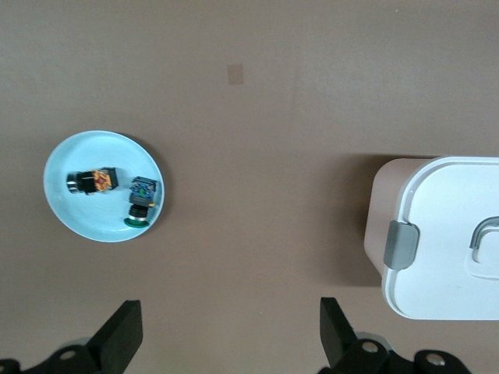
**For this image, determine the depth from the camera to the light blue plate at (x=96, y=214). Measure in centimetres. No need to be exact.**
51 centimetres

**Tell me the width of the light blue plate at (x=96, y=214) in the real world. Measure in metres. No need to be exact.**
0.19 metres

